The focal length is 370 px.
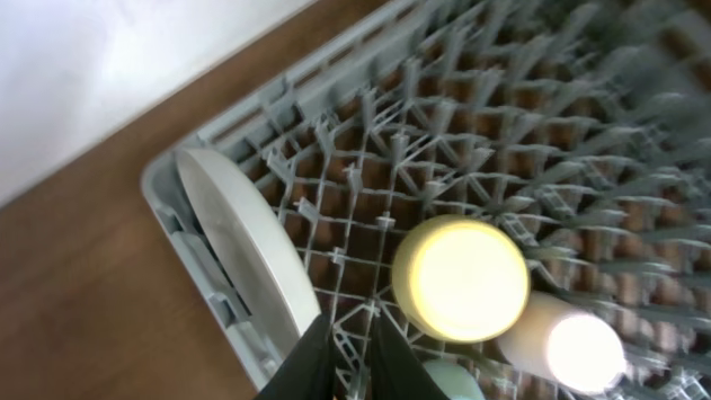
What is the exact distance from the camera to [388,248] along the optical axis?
1.270 feet

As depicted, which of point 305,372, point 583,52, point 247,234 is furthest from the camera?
point 583,52

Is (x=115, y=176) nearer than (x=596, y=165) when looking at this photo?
No

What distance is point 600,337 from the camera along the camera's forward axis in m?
0.27

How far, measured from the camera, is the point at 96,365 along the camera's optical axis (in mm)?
398

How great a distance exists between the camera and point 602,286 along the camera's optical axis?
1.232ft

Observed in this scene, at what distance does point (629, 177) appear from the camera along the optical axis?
38.7cm

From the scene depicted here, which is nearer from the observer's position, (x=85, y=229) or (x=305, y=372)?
(x=305, y=372)

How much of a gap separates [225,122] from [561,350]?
13.37 inches

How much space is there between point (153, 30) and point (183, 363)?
1.155ft

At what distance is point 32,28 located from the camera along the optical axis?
0.30 m

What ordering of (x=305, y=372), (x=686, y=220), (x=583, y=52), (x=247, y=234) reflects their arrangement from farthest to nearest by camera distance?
(x=583, y=52) > (x=686, y=220) > (x=247, y=234) > (x=305, y=372)

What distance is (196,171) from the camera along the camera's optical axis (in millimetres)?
233

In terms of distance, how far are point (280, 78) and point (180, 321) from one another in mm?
284

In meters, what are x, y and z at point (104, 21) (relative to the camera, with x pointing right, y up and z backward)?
(-0.231, 0.164, -0.330)

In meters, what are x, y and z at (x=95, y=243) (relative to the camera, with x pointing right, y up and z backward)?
(-0.306, -0.052, -0.422)

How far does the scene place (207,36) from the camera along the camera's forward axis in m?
0.41

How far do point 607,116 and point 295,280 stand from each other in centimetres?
38.6

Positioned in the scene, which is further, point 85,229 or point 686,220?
point 85,229

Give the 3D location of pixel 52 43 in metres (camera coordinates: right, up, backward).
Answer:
(-0.271, 0.140, -0.319)

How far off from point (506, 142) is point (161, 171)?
344 mm

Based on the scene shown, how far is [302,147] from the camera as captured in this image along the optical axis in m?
0.41

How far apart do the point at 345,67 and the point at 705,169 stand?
386 millimetres
